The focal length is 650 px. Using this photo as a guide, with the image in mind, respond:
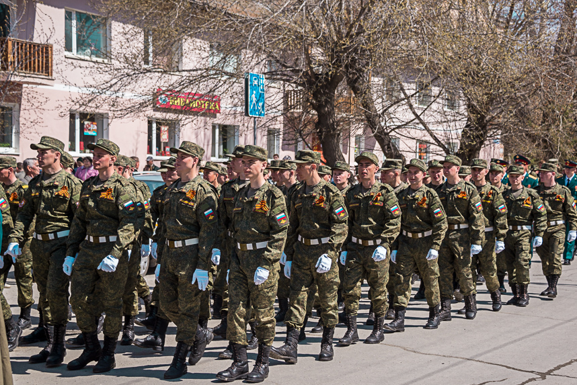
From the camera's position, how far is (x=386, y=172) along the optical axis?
8.59 metres

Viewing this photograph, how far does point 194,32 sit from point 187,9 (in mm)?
553

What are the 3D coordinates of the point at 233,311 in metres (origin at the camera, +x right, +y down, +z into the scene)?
(-0.49, 1.07, 5.86)

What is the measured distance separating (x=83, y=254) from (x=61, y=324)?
0.78 metres

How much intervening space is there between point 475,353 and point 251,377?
8.20 feet

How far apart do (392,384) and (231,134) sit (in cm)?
1825

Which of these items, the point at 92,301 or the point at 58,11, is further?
the point at 58,11

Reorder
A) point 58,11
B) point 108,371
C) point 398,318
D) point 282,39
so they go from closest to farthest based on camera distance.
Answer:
point 108,371, point 398,318, point 282,39, point 58,11

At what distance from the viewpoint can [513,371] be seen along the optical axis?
6.17 m

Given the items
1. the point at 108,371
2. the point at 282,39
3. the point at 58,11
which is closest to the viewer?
the point at 108,371

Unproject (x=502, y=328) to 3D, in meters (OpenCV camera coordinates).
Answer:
(2.66, 1.69, 8.11)

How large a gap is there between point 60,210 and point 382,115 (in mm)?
9598

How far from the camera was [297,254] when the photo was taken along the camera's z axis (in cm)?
684

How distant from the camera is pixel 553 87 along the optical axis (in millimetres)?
16628

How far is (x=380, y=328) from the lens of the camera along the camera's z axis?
747 centimetres

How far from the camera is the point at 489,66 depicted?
13.5 metres

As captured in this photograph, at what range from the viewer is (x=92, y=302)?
20.2 ft

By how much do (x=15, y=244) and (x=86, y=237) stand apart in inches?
37.7

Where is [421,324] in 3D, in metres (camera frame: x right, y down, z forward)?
(1.72, 1.71, 8.43)

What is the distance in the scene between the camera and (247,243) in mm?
6059

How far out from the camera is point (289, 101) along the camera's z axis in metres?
15.3

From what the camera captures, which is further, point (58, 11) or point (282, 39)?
point (58, 11)

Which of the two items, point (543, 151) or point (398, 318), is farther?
point (543, 151)
